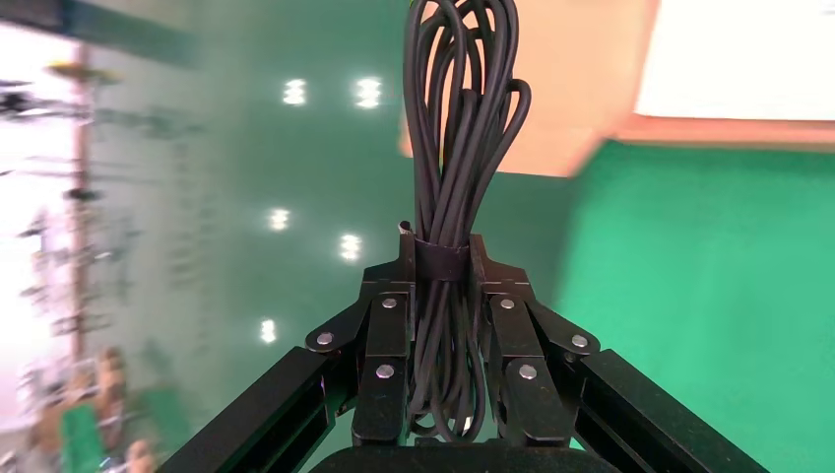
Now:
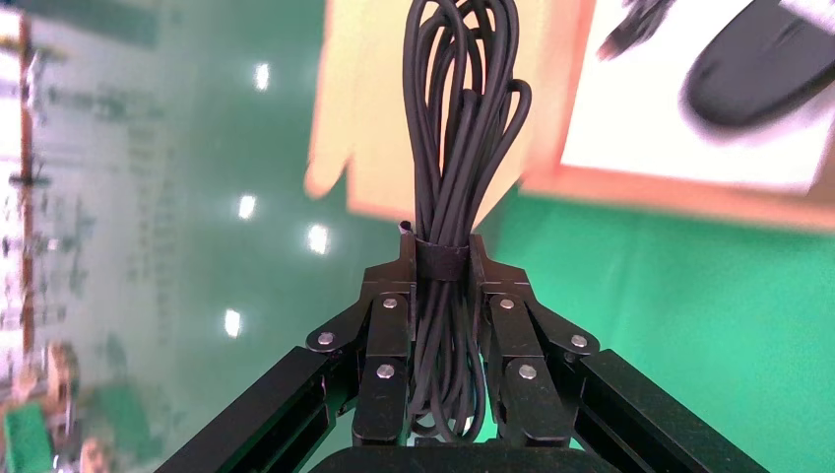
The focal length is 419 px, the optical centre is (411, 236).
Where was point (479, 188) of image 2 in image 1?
on the gripper
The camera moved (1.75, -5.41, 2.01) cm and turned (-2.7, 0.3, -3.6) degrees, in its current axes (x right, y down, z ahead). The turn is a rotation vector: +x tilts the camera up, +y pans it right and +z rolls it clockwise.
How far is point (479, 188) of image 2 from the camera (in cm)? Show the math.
Same point in image 1: it moves with the camera, so can't triangulate
Depth by eye ≈ 15.2 cm
